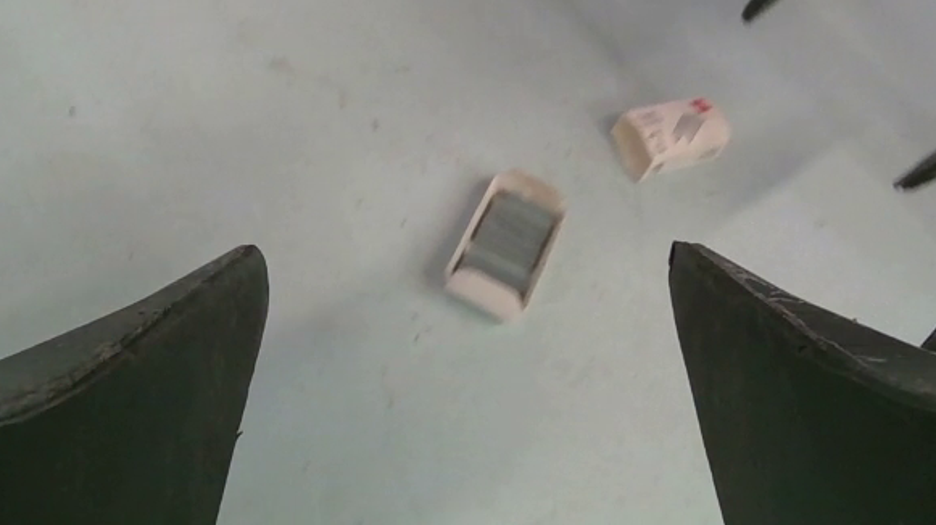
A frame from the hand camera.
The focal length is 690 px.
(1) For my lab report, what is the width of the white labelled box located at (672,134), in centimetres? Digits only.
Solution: 3.1
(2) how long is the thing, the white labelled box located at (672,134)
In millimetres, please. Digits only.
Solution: 59
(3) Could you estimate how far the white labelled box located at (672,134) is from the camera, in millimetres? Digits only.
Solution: 332
